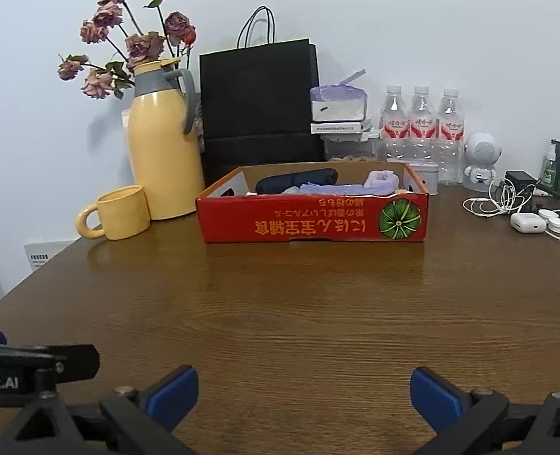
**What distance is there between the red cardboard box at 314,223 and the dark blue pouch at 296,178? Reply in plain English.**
Around 5.5 inches.

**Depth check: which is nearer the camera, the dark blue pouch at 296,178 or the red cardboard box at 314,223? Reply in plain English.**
The red cardboard box is nearer the lens.

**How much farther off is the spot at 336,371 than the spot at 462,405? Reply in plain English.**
Depth difference is 7.1 inches.

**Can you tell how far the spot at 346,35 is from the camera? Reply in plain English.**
Looks like 28.3 inches.

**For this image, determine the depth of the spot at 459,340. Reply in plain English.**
Roughly 10.9 inches.

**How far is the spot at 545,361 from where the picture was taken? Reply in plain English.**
Maybe 9.1 inches.

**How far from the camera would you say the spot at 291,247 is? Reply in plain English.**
19.3 inches, roughly.

